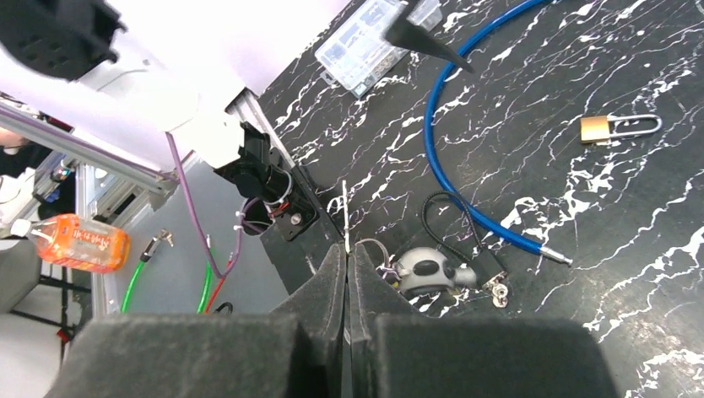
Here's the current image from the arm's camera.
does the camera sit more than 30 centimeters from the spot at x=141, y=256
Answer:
Yes
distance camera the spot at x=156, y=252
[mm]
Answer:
774 millimeters
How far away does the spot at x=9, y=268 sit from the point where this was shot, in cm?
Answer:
204.8 centimeters
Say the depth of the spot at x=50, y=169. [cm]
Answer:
115.4 centimeters
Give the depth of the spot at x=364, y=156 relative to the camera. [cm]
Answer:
58.3 centimeters
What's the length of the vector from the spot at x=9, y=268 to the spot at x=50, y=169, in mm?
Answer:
1412 millimeters
